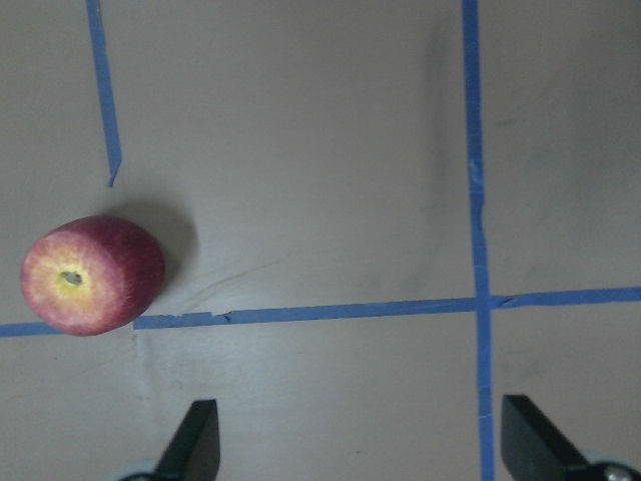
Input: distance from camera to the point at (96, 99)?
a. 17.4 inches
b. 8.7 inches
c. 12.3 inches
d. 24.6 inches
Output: c.
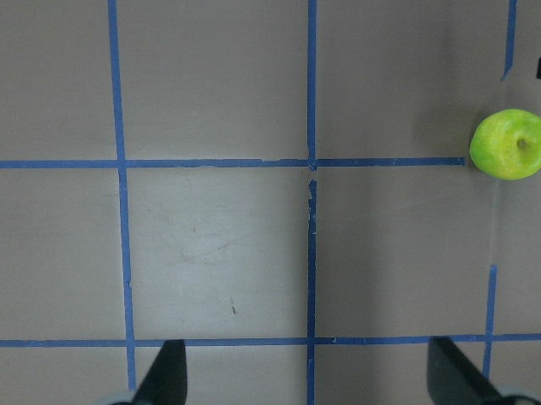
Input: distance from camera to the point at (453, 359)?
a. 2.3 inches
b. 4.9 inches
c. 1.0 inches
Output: b.
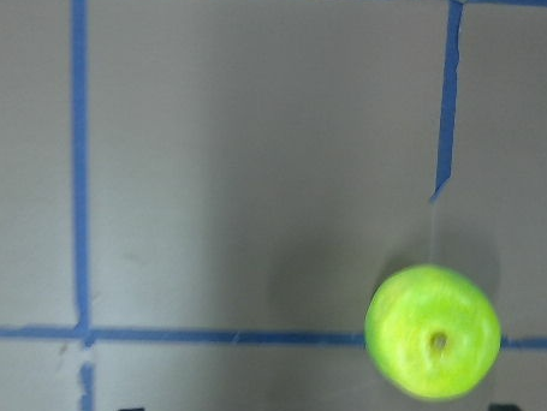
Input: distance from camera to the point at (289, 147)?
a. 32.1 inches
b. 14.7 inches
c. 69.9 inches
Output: b.
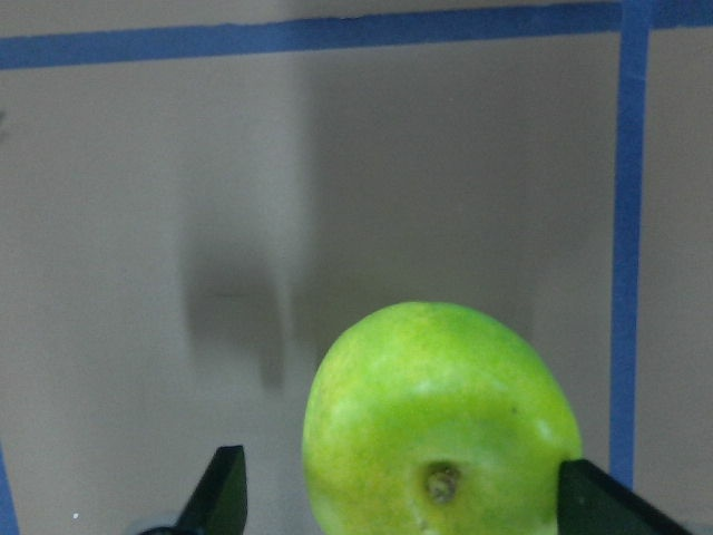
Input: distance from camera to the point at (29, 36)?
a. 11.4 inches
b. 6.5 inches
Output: b.
